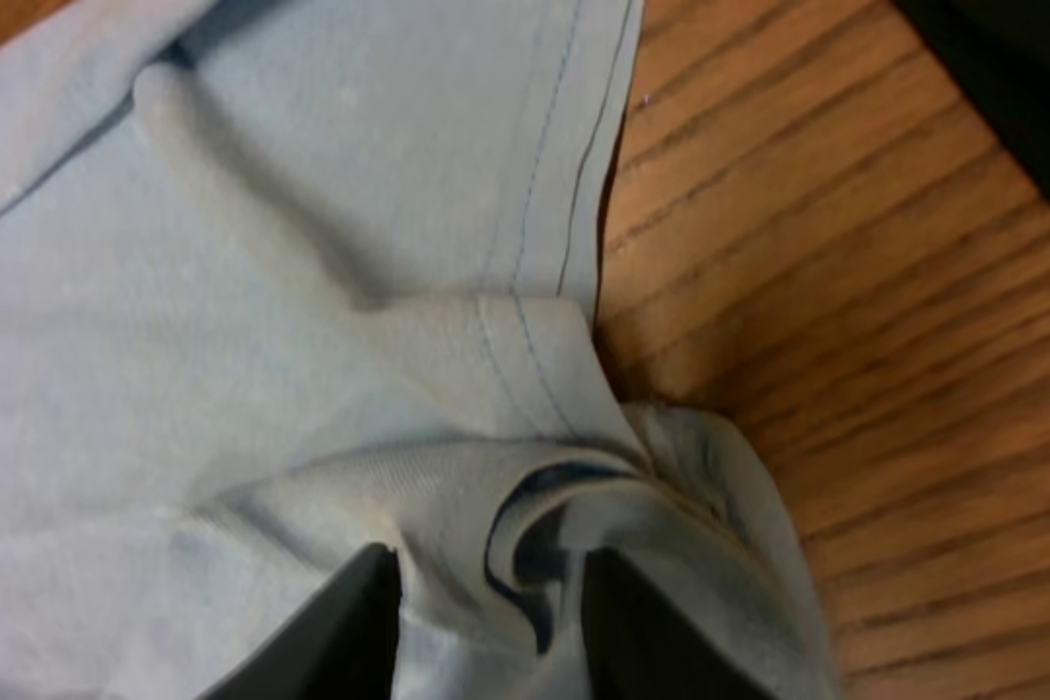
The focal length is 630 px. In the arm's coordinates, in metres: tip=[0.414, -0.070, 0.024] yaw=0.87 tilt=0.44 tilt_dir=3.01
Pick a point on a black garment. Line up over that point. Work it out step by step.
Black garment: pixel (1023, 49)
Going straight down, the gripper lands at: (518, 528)
Error right in the picture ~ 0.078 m
Error up in the picture ~ 0.081 m
Picture right, in the arm's axes = (cos(yaw), sin(yaw)) = (cos(0.87), sin(0.87)) = (0.645, 0.764)
Picture up, in the arm's axes = (-sin(yaw), cos(yaw)) = (-0.764, 0.645)
Move = error right * picture right + error up * picture up = 0.078 * (0.645, 0.764) + 0.081 * (-0.764, 0.645) = (-0.012, 0.112) m
New position = tip + move = (0.414, -0.070) + (-0.012, 0.112) = (0.402, 0.042) m
Distance to move = sqrt((-0.012)**2 + 0.112**2) = 0.113 m
Lined up before moving (within 0.02 m)? 0.113 >= 0.02, so no
